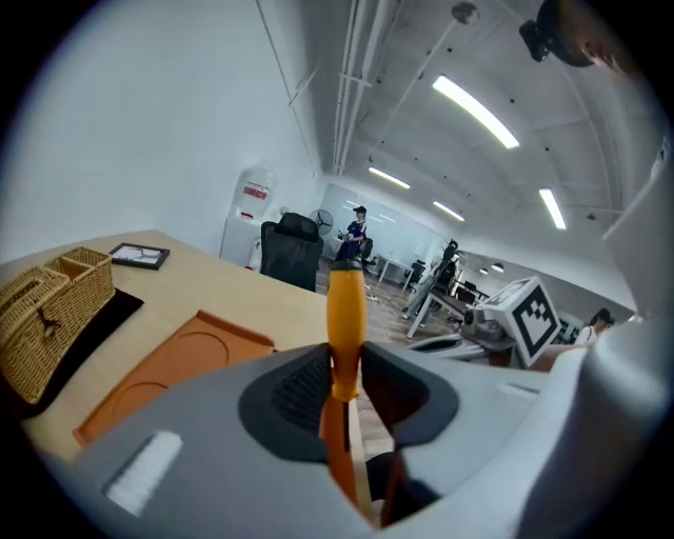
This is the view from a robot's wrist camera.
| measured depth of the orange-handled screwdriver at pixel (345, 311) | 0.3 feet |
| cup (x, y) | not in frame |
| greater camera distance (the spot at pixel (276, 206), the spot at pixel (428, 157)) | the spot at pixel (428, 157) |
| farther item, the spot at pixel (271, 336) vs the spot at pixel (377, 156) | the spot at pixel (377, 156) |
